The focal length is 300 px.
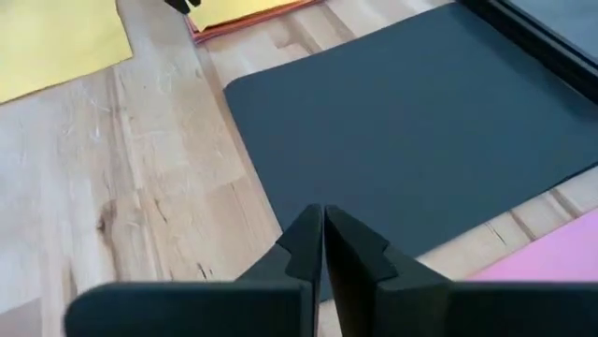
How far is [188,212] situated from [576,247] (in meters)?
0.292

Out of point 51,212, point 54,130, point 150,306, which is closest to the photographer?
point 150,306

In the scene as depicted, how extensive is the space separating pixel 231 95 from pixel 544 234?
293mm

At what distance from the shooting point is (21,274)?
0.765 ft

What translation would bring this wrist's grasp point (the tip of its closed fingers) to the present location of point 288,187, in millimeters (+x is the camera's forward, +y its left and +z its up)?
(146, 17, 2)

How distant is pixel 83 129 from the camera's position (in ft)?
0.998

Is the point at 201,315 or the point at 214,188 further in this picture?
the point at 214,188

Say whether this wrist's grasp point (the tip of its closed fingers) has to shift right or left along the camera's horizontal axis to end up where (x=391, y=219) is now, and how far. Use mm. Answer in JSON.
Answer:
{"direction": "right", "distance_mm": 63}

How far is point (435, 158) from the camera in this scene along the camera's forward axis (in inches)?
10.19

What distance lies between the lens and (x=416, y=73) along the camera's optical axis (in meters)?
0.310

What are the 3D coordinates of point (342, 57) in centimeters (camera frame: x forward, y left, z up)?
(32.9, -5.0, 12.0)

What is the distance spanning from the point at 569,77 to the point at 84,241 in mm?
460

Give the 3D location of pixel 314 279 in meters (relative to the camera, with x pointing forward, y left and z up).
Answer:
(0.058, -0.003, -0.021)

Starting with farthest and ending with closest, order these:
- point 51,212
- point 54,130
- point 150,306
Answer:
point 54,130 → point 51,212 → point 150,306

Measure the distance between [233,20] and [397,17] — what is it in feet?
0.653

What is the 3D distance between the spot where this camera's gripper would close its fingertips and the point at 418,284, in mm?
55

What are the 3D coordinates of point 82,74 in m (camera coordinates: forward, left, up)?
(0.345, 0.246, 0.108)

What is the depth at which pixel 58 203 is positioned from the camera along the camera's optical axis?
26.3cm

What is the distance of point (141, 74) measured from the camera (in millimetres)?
339

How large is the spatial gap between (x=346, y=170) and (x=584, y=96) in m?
0.236

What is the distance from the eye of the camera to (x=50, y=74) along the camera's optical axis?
34.8cm

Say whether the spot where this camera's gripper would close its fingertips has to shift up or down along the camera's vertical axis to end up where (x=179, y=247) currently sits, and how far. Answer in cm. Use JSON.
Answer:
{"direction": "down", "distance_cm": 4.3}

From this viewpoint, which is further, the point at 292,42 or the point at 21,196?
the point at 292,42

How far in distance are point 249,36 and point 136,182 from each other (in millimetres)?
211

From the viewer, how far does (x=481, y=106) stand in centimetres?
28.3

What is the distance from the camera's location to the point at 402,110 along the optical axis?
0.941 ft

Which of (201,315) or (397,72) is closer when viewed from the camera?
(201,315)
